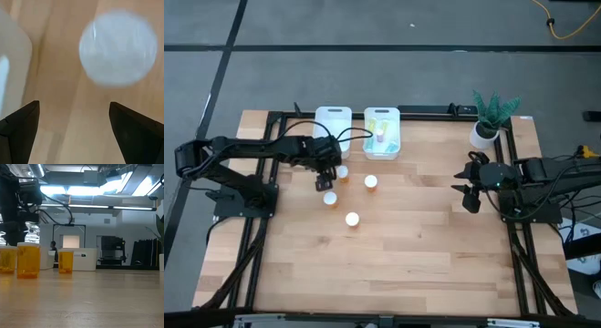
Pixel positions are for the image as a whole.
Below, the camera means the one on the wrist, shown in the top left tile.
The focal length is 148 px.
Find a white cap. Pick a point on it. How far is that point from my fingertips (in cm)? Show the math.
Where the fingertips would meet: at (75, 109), depth ~ 11.0 cm
White cap: at (118, 47), depth ~ 8.5 cm
Forward = object depth - fingertip depth = 8.5 - 11.0 = -2.5 cm
Right of the fingertips ~ 2.3 cm
Down from the fingertips ~ -4.0 cm
Straight-line distance = sqrt(forward**2 + right**2 + down**2) = sqrt((-2.5)**2 + 2.3**2 + (-4.0)**2) = 5.2 cm
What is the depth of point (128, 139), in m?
0.080
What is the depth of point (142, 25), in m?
0.082
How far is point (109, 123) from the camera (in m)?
0.153
